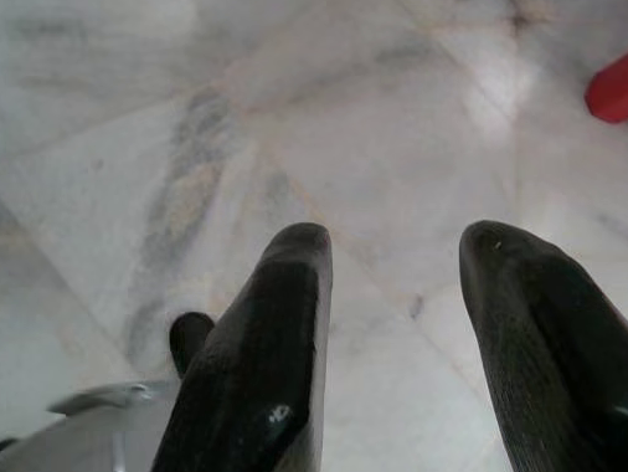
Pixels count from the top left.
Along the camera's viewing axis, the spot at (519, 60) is 76.8 cm out.
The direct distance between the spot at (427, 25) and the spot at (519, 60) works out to 15.6 cm.
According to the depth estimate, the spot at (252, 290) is 7.2 cm from the camera.
